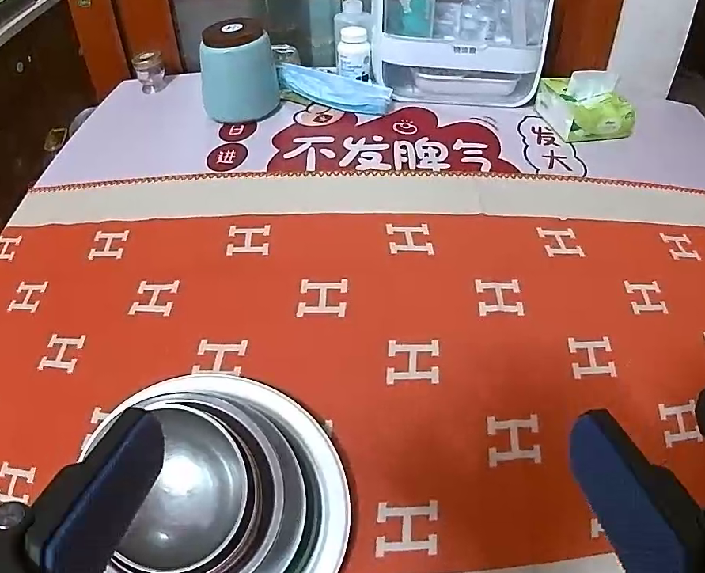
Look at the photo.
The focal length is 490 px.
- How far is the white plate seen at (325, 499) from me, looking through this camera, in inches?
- 13.0 inches.
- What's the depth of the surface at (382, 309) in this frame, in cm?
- 46.0 centimeters.
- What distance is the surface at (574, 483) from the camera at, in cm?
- 34.5 centimeters.
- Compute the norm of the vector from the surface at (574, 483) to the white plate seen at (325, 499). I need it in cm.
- 20.0 centimeters.
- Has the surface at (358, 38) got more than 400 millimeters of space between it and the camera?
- Yes.
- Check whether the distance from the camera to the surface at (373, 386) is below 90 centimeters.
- Yes.
